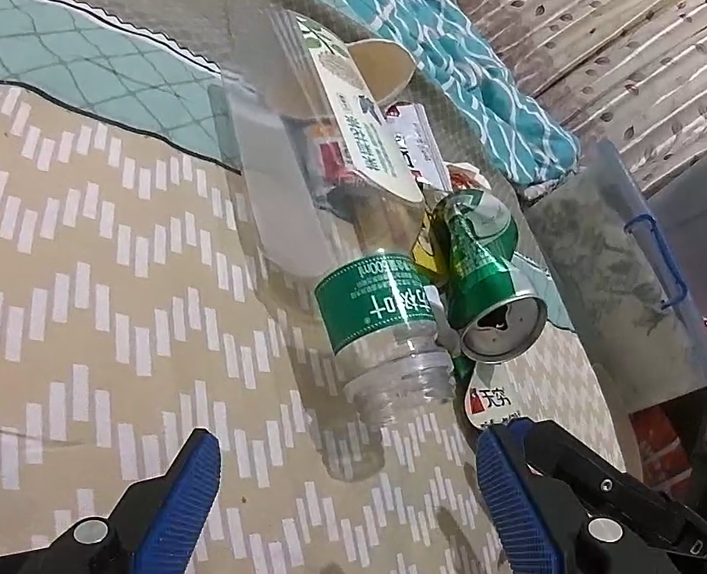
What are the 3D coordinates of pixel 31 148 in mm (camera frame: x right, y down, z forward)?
(-115, -52, 139)

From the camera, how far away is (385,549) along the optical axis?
0.564ft

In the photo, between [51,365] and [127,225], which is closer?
[51,365]

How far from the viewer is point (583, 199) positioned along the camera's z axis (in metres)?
0.751

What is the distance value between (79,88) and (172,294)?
105mm

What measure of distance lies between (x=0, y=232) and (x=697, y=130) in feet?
5.129

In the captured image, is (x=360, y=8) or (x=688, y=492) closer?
(x=688, y=492)

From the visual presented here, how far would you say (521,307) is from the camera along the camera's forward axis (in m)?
0.259

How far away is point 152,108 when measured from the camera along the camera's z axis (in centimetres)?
19.8

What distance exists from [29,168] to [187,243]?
0.068 meters

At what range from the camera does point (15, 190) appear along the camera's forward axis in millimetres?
127

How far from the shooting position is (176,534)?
0.266 ft

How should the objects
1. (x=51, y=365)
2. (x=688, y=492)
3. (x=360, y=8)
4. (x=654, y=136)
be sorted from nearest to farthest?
(x=51, y=365) → (x=688, y=492) → (x=360, y=8) → (x=654, y=136)

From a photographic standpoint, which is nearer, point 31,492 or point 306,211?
point 31,492

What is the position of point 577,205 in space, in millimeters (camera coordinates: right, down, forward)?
(386, -146, 758)

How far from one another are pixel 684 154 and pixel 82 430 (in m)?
1.535

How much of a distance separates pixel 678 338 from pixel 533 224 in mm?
328

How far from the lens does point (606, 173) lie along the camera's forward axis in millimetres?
722

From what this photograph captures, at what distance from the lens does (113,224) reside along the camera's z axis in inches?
6.07

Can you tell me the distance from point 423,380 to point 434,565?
95 millimetres

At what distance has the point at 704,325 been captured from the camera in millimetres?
587

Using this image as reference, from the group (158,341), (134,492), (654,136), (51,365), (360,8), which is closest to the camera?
(134,492)

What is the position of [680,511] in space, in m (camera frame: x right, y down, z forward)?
(0.124, 0.082, 0.135)
